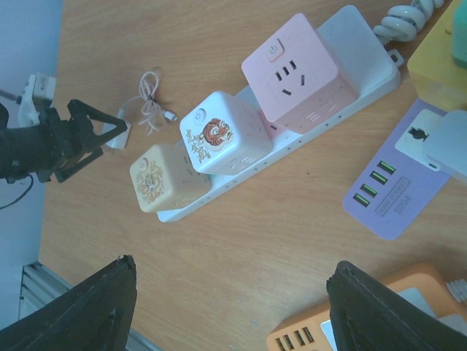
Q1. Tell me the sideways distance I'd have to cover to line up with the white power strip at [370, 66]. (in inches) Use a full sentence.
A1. I need to move sideways to line up with the white power strip at [370, 66], and the move is 4.2 inches to the right.

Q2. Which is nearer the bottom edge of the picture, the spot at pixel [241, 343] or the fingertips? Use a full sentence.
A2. The spot at pixel [241, 343] is nearer the bottom of the picture than the fingertips.

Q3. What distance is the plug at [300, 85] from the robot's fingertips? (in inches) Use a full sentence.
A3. From the end effector fingertips to the plug at [300, 85] it is 5.7 inches.

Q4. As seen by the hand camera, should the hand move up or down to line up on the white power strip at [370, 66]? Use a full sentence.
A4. In image space, the end effector points at the white power strip at [370, 66] after moving up.

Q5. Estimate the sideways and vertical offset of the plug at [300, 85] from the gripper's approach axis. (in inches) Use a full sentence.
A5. In the tool frame, pointing the fingers straight at the plug at [300, 85] calls for a shift of 1.8 inches to the right and 1.6 inches up.

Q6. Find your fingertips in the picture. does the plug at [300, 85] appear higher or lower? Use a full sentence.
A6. In the picture, the plug at [300, 85] appears higher than the fingertips.

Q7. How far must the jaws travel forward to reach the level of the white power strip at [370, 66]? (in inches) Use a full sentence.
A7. Projected onto the approach axis, the distance from the fingertips to the white power strip at [370, 66] comes to 6.6 inches.

